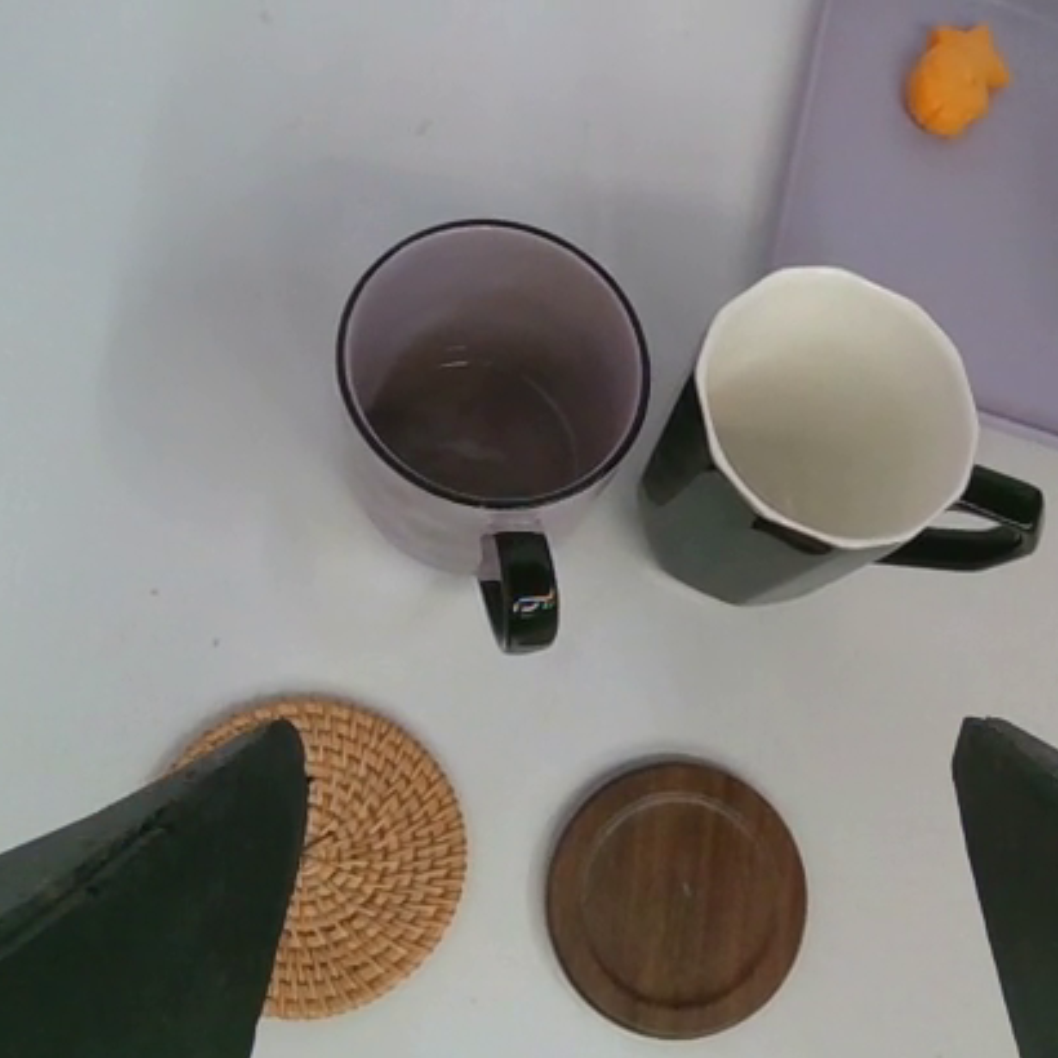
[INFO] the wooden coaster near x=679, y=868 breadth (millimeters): 89
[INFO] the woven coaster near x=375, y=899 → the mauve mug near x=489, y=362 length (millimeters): 185
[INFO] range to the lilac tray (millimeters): 469
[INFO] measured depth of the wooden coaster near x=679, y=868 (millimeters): 373
